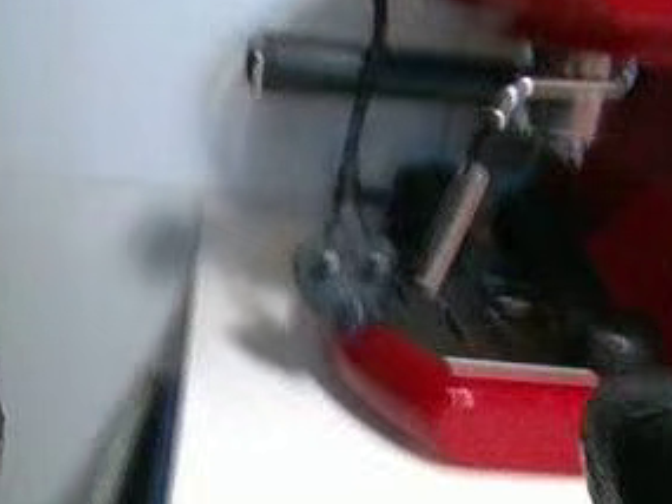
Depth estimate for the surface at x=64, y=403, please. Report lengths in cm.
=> 62.2 centimeters
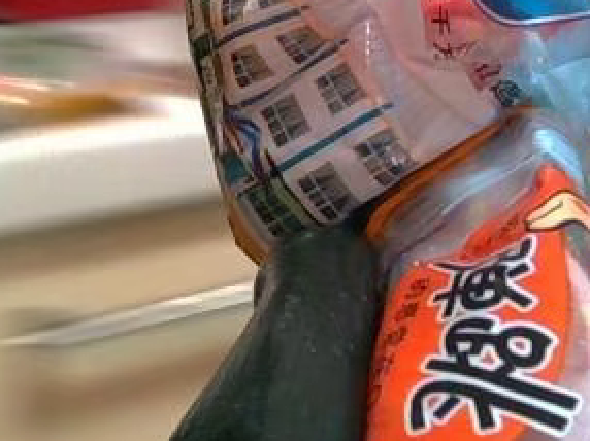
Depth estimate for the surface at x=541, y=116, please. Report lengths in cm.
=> 7.8 centimeters
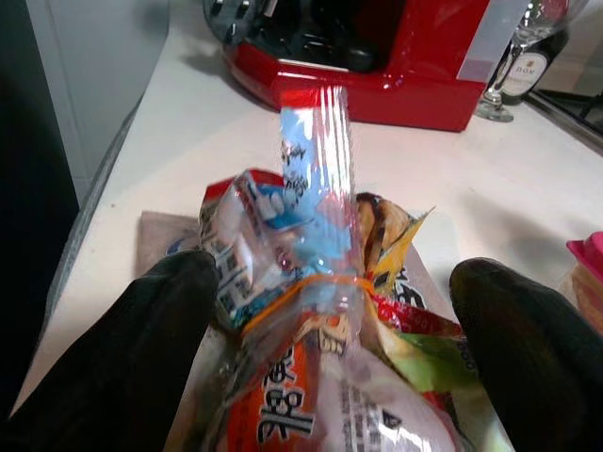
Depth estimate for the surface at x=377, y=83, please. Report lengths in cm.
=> 34.2 centimeters
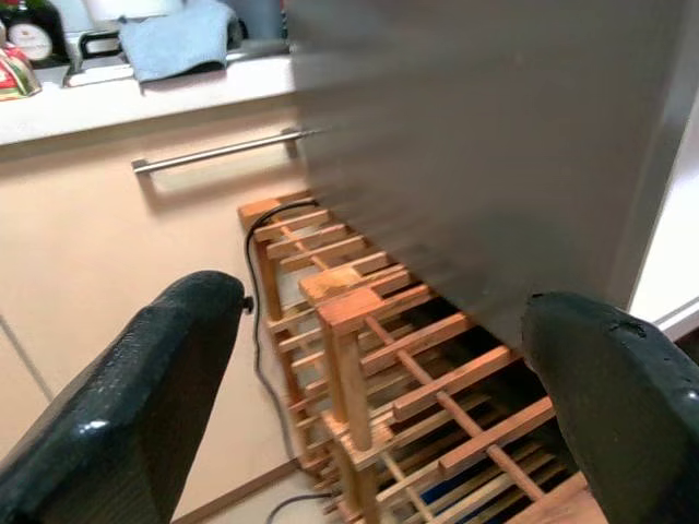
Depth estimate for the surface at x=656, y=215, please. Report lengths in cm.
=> 20.6 centimeters
